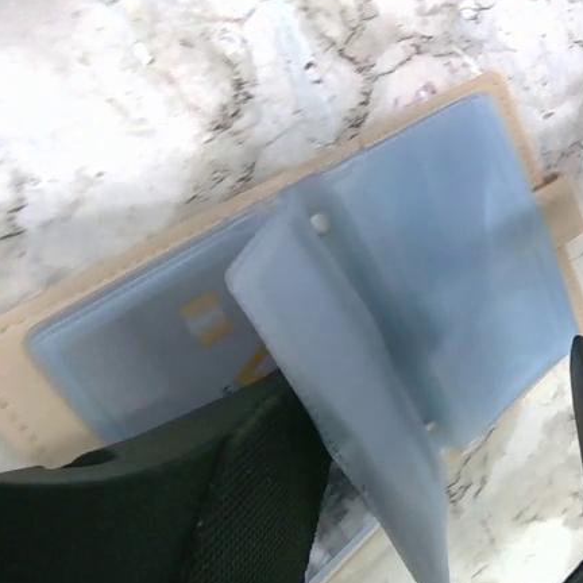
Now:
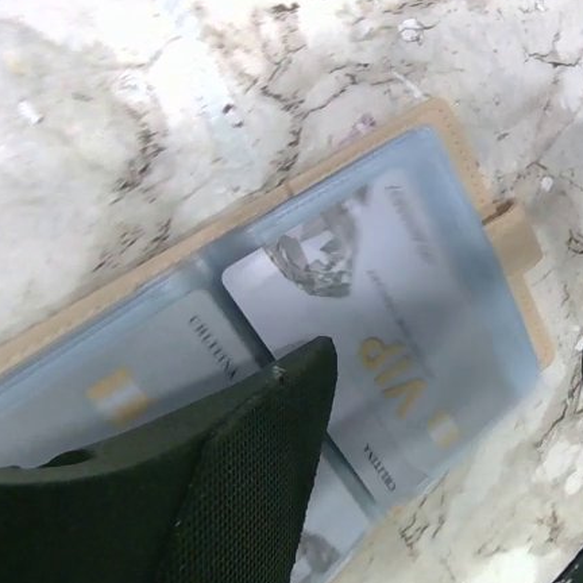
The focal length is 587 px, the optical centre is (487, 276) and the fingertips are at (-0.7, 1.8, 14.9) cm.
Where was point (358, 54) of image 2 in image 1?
[423, 27]
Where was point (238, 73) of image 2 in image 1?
[319, 34]
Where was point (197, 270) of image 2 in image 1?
[276, 210]
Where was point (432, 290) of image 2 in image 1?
[485, 251]
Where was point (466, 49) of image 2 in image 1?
[518, 31]
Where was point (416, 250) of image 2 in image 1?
[472, 210]
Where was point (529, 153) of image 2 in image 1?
[572, 133]
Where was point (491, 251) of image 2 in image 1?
[540, 218]
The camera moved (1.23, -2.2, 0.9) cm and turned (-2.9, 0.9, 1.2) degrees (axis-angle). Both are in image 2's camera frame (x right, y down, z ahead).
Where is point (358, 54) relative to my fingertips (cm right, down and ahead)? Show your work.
Match in image 1: (423, 27)
Lens distortion: small
Corrected for the turn = (423, 27) rotated by (2.9, -0.9, -1.2) degrees = (406, -8)
Shift in y = -8 - 54 = -62 px
Pixels from centre = -8 - 276 = -284 px
Depth = (focal length * move down - pixels from centre * move ahead) / shift = (587 * (-2.2) - (-284) * 0.9) / (-62) = (-1291.4 - (-255.6)) / (-62) = -1035.8 / (-62) = 16.7 cm
Right of the camera = (x - centre x) * depth / focal length = (358 - 487) * 16.7 / 587 = -3.7 cm
Down from the camera = (y - centre y) * depth / focal length = (54 - 276) * 16.7 / 587 = -6.3 cm
Offset = (right, down, depth) - fingertips = (-3.7, -6.3, 16.7) - (-0.7, 1.8, 14.9) = (-3.0, -8.1, 1.8) cm
Between the fingers? no
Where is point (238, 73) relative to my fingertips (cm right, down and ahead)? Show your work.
Match in image 1: (319, 34)
Lens distortion: small
Corrected for the turn = (319, 34) rotated by (2.9, -0.9, -1.2) degrees = (300, 1)
Shift in y = 1 - 73 = -72 px
Pixels from centre = 1 - 276 = -275 px
Depth = (focal length * move down - pixels from centre * move ahead) / shift = (587 * (-2.2) - (-275) * 0.9) / (-72) = (-1291.4 - (-247.5)) / (-72) = -1043.9 / (-72) = 14.5 cm
Right of the camera = (x - centre x) * depth / focal length = (238 - 487) * 14.5 / 587 = -6.2 cm
Down from the camera = (y - centre y) * depth / focal length = (73 - 276) * 14.5 / 587 = -5.0 cm
Offset = (right, down, depth) - fingertips = (-6.2, -5.0, 14.5) - (-0.7, 1.8, 14.9) = (-5.5, -6.8, -0.4) cm
Between the fingers? no
